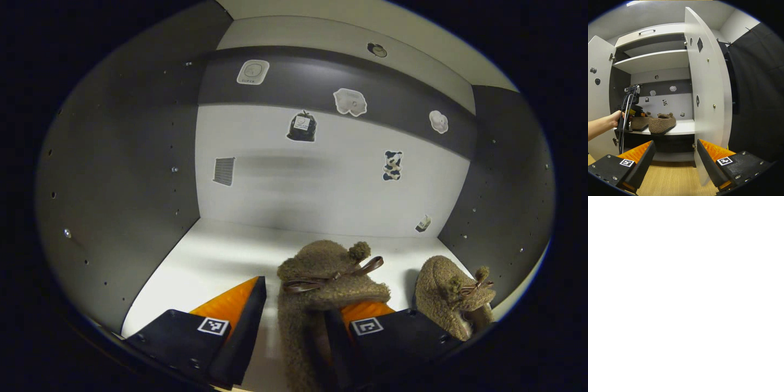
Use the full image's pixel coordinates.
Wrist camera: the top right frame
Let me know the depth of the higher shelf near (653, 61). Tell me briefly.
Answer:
Approximately 47.0 centimeters.
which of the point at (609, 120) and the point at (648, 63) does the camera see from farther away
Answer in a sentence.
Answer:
The point at (648, 63) is the farther one.
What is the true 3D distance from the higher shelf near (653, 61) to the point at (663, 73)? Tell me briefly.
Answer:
roughly 18.0 centimeters
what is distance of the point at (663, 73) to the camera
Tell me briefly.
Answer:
Estimated at 64.2 centimeters.
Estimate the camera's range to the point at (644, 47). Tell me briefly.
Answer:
Somewhere near 47.0 centimeters.
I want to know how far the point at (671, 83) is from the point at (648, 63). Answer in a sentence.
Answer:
My estimate is 23.9 centimeters.
